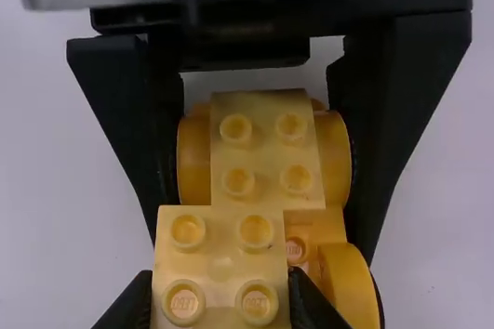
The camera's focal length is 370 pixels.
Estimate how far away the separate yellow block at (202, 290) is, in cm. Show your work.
Actual size ≈ 3.1 cm
Edges: (153, 290), (287, 290)
Size in pixels = 287 − 153 = 134 px
Depth = focal length × actual size ÷ size in pixels = 370 × 3.1 ÷ 134 = 8.6 cm
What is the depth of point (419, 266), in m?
0.131
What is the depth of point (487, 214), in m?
0.138
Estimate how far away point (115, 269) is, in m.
0.135
